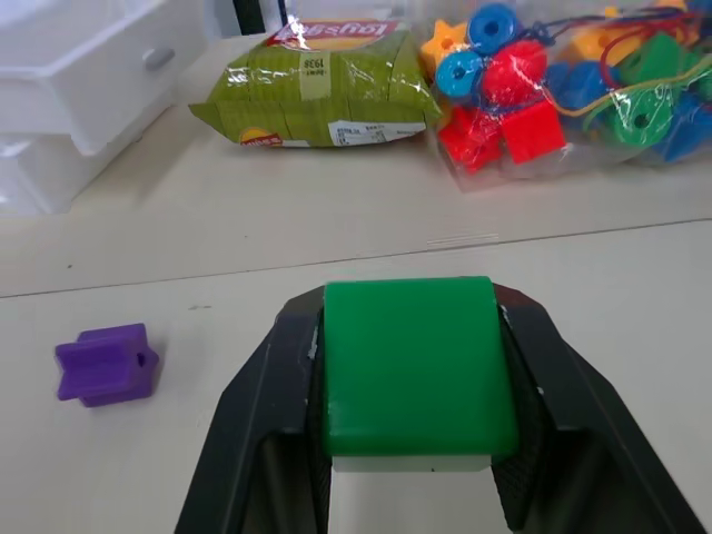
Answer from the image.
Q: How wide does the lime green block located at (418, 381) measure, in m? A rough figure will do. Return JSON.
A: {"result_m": 0.03}
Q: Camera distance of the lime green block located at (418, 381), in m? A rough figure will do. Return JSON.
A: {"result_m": 0.07}
